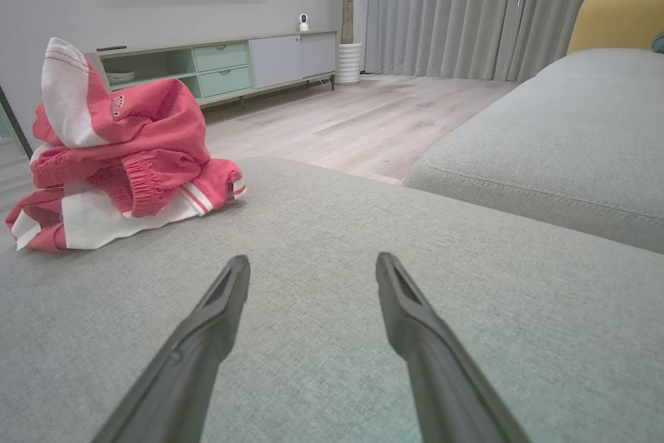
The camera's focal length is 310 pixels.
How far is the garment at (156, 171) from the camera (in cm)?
29.1
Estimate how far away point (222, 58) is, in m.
2.06
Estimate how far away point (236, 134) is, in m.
1.92
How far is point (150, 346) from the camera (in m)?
0.18
